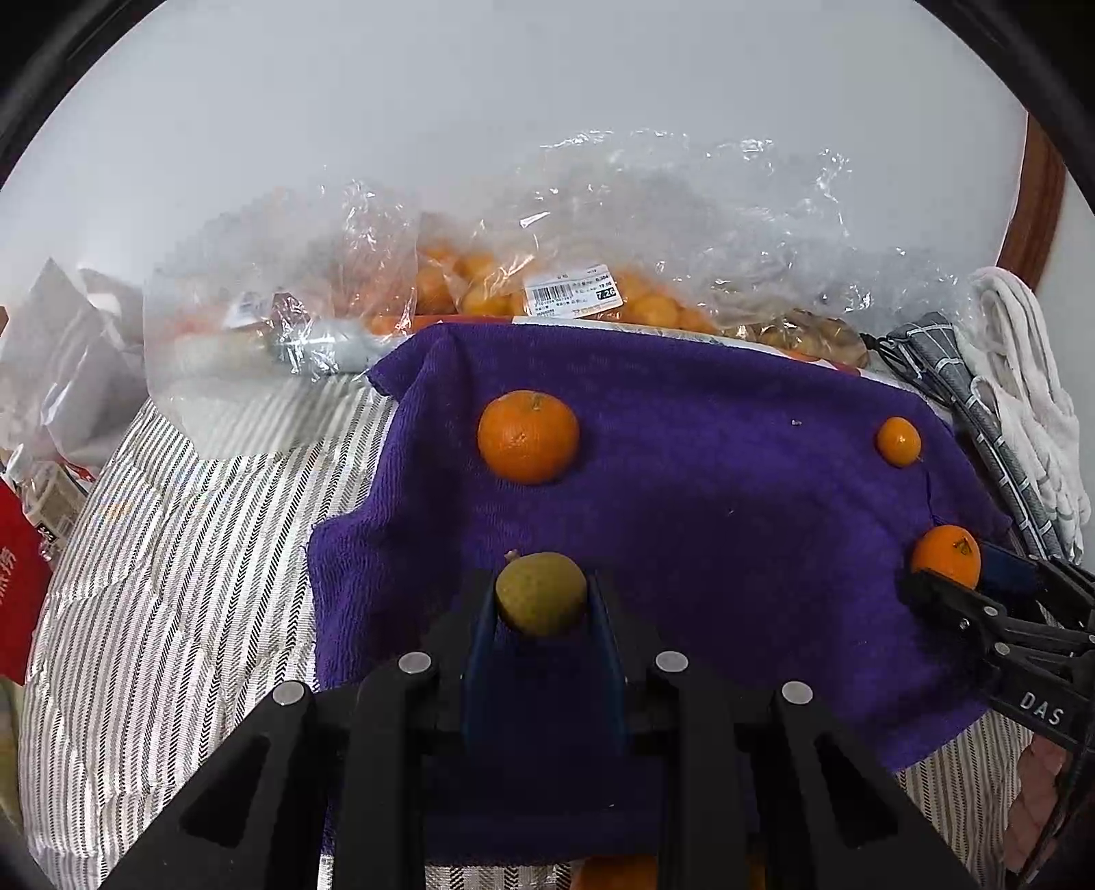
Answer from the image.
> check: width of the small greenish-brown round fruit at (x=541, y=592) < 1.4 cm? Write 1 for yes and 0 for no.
0
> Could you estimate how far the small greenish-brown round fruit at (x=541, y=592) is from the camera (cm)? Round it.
~11 cm
